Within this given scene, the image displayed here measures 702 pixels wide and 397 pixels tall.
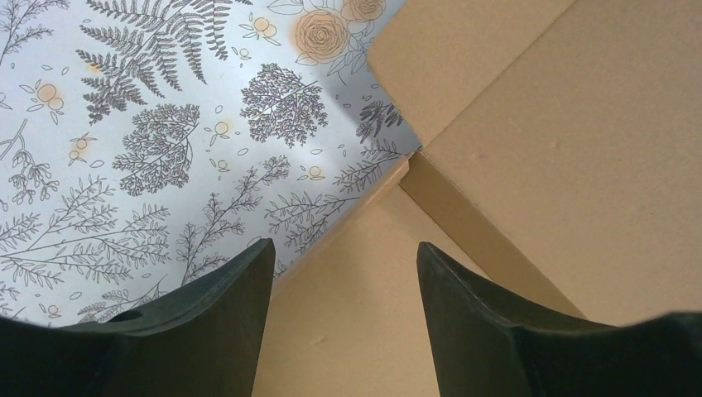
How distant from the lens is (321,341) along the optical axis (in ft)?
0.80

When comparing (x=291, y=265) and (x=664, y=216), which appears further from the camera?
(x=291, y=265)

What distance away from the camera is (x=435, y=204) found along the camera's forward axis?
0.23 metres

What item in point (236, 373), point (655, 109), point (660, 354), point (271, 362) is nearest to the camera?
point (660, 354)

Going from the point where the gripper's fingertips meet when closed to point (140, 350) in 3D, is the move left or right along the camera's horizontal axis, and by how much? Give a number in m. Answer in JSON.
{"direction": "left", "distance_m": 0.030}

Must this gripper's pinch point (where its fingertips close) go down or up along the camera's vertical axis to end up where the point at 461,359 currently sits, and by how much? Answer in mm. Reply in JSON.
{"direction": "down", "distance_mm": 21}

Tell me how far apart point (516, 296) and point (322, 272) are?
0.562 ft

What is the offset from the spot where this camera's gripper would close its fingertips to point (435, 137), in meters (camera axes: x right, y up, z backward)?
(0.046, 0.053, -0.041)

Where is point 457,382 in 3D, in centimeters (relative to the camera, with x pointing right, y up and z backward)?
(2.8, -4.8, -9.4)

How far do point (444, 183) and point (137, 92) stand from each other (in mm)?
219

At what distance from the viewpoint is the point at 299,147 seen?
0.827 feet

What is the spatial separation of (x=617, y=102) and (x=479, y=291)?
0.453 feet

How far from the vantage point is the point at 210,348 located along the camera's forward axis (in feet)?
0.26

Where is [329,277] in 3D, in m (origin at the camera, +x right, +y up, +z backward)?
(-0.016, -0.052, -0.247)

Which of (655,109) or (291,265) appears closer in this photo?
(655,109)

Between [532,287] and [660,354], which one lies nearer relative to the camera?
[660,354]

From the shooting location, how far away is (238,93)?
25.2 centimetres

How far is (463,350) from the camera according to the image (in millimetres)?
88

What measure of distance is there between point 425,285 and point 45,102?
282mm

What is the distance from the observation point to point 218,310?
85 millimetres

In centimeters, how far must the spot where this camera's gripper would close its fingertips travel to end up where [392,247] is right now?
10.7

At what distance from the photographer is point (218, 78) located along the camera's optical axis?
0.25 meters

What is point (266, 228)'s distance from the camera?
24.7cm

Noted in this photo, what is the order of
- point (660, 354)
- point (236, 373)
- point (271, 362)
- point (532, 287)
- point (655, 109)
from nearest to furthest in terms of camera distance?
point (660, 354), point (236, 373), point (655, 109), point (532, 287), point (271, 362)

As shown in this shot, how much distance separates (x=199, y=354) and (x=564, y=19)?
19.6cm

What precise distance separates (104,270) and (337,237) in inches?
6.26

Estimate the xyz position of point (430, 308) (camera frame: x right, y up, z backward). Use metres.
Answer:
(0.027, -0.036, -0.122)
